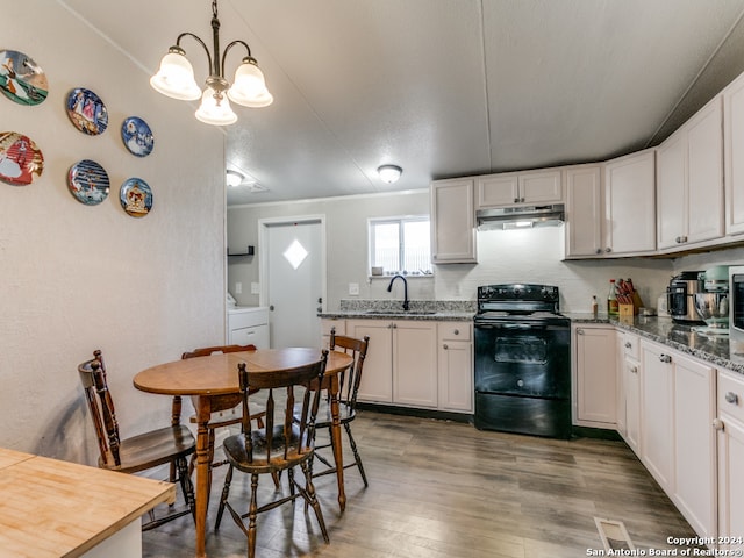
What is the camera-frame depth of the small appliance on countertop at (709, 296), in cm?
197.9
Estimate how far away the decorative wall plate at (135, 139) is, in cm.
203.5
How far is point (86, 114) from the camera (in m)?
1.767
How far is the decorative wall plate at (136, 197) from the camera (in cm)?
201.8
